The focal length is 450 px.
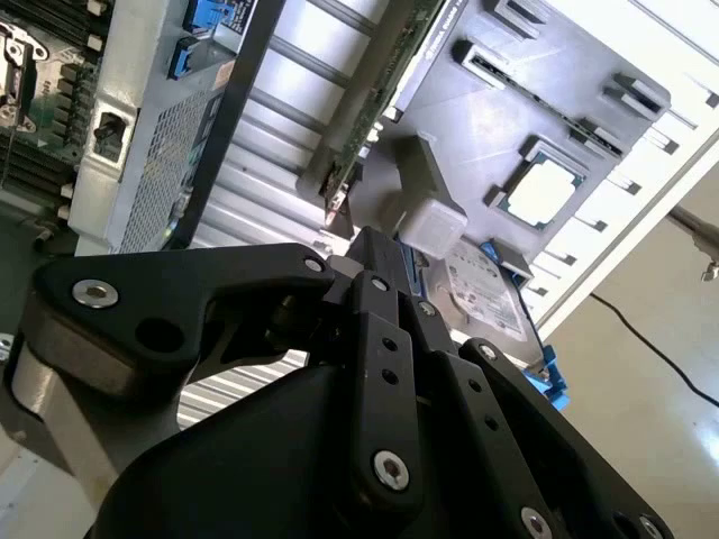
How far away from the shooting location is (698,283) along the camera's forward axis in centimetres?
151.9

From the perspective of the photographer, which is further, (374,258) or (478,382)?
(374,258)

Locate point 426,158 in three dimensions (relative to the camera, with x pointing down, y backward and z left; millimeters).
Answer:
(-72, -292, -45)

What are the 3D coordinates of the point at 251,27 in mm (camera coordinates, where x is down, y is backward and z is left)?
(-161, -294, 71)

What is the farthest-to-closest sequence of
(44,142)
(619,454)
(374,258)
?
(619,454)
(44,142)
(374,258)

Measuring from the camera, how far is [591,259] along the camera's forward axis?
406 mm

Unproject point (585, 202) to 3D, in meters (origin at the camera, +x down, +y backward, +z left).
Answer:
(-0.056, -0.375, -0.193)

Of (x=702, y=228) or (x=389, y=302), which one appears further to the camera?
(x=702, y=228)

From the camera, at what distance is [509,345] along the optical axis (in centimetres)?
27.8

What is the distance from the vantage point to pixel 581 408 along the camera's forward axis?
5.953 feet

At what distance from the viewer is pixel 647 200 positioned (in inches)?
14.81

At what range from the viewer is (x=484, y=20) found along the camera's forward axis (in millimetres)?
301

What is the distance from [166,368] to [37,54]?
1.112 feet

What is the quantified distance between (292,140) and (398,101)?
12.0cm

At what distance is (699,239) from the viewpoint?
526 millimetres

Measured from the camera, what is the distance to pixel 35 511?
1.08 metres

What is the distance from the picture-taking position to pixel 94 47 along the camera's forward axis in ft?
0.92

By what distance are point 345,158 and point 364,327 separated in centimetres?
22.0

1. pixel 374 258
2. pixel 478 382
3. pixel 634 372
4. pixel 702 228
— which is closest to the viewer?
pixel 478 382

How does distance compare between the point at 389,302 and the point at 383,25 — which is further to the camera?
the point at 383,25

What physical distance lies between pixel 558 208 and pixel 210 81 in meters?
0.27

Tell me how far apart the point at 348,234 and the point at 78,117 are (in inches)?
8.78

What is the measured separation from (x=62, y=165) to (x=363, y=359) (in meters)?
0.36
